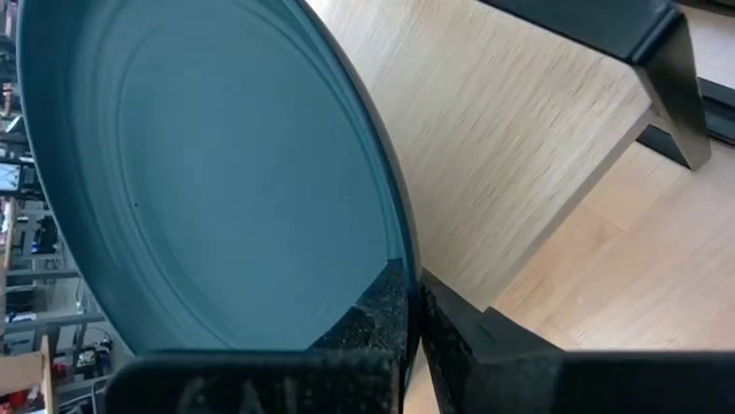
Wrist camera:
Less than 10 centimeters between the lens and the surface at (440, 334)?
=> yes
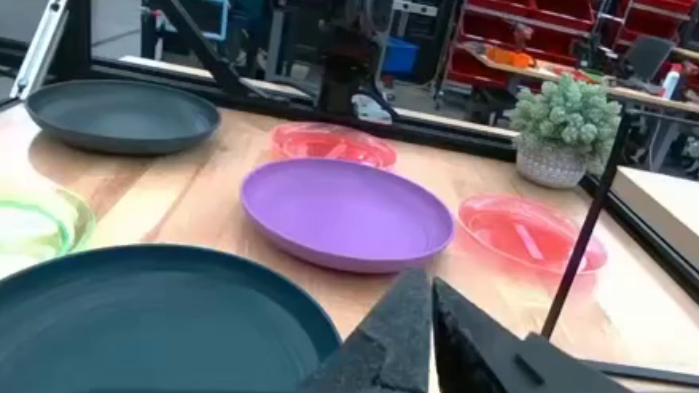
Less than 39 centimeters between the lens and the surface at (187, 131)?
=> no
